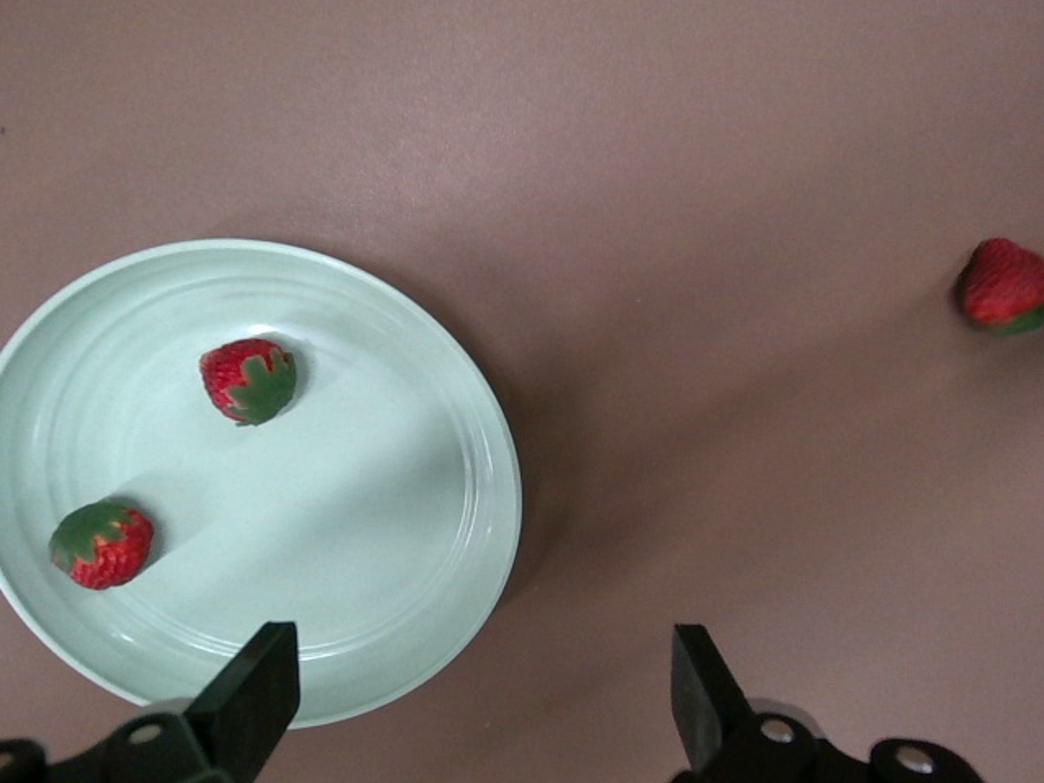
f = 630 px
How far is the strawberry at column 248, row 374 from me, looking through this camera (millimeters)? 219 millimeters
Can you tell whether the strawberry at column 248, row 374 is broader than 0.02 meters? yes
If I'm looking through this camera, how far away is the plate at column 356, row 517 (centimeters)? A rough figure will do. 26 centimeters
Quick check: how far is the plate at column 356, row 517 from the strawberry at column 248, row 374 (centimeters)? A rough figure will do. 8 centimeters
